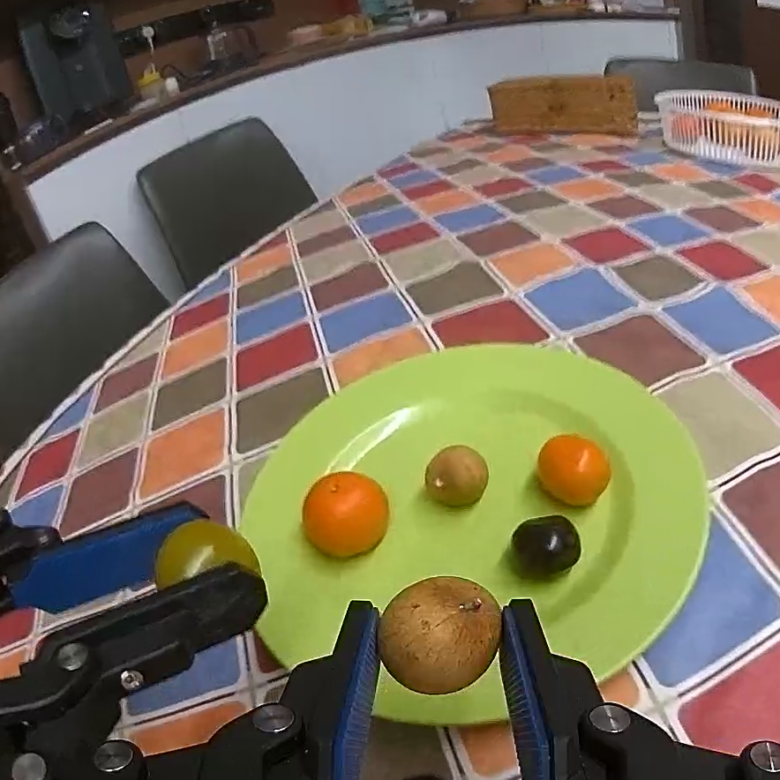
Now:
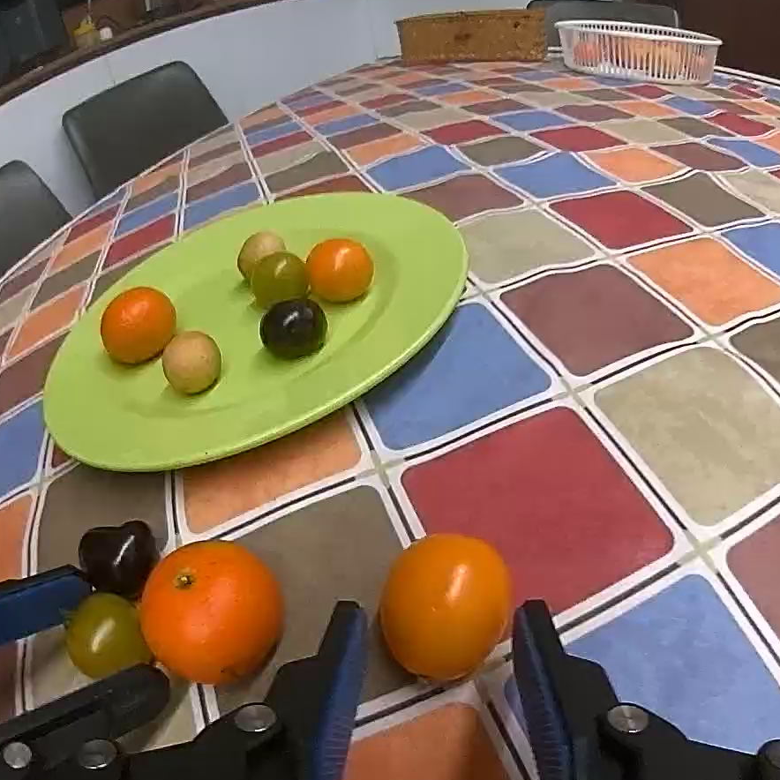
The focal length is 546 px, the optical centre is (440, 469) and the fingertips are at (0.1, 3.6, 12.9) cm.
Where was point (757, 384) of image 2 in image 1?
out of view
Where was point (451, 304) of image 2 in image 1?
[706, 533]
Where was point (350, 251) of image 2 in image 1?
[589, 454]
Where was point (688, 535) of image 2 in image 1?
out of view
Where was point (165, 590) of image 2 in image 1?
out of view
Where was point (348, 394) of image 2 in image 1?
[635, 652]
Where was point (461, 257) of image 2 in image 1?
[697, 465]
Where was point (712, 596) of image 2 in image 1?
out of view
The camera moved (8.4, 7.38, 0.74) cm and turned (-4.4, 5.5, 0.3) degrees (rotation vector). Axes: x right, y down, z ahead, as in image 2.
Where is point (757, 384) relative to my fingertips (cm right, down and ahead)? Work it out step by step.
Same point in image 1: out of view, so can't triangulate
Estimated depth ~ 19.1 cm
Right of the camera ~ 12.8 cm
Down from the camera ~ -3.4 cm
Offset = (right, down, depth) - fingertips = (12.8, -3.4, 19.1) - (0.1, 3.6, 12.9) = (12.7, -7.0, 6.2) cm
Is that point where the fingertips would close? no
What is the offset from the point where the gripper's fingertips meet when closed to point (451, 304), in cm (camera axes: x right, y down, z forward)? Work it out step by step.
Same point in image 1: (706, 533)
Lens distortion: too large to triangulate
Estimated depth ~ 20.7 cm
Right of the camera ~ 0.4 cm
Down from the camera ~ -6.5 cm
Offset = (right, down, depth) - fingertips = (0.4, -6.5, 20.7) - (0.1, 3.6, 12.9) = (0.3, -10.1, 7.8) cm
Is that point where the fingertips would close? no
